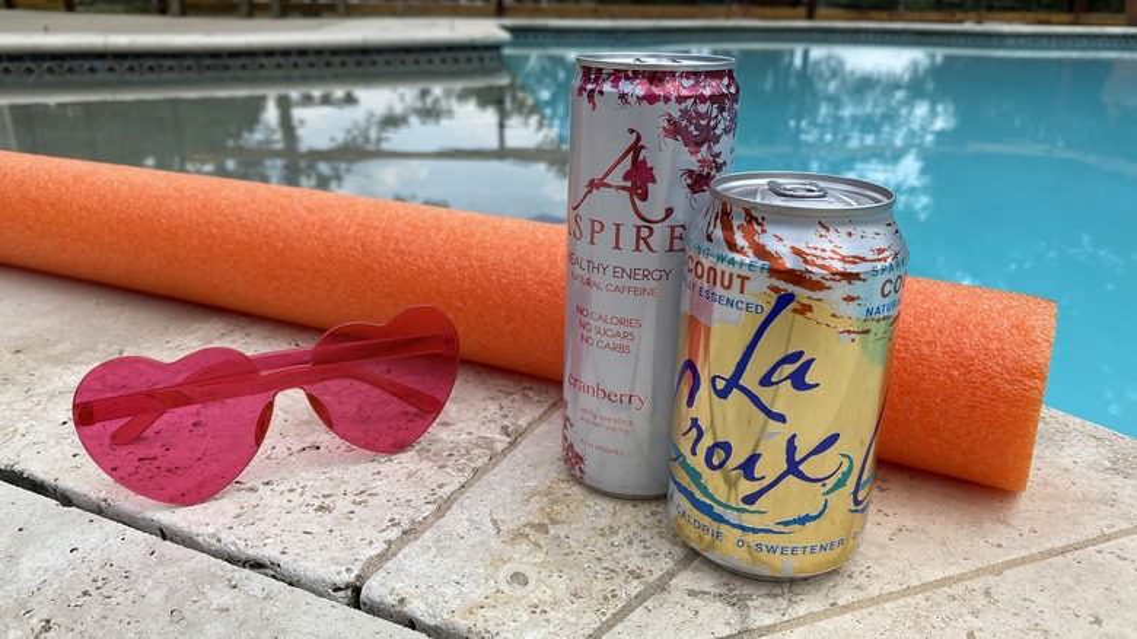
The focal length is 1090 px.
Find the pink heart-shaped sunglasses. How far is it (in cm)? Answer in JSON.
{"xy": [241, 391], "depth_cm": 37.7}
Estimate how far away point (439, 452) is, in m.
0.397
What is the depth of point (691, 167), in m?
0.339
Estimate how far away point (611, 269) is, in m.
0.349
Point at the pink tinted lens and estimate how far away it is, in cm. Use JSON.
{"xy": [172, 432], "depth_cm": 37.2}
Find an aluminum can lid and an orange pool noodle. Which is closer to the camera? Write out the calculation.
Aluminum can lid: at (802, 193), depth ≈ 32.1 cm
Orange pool noodle: at (968, 381), depth ≈ 36.9 cm
Depths: 32.1 < 36.9
Answer: aluminum can lid
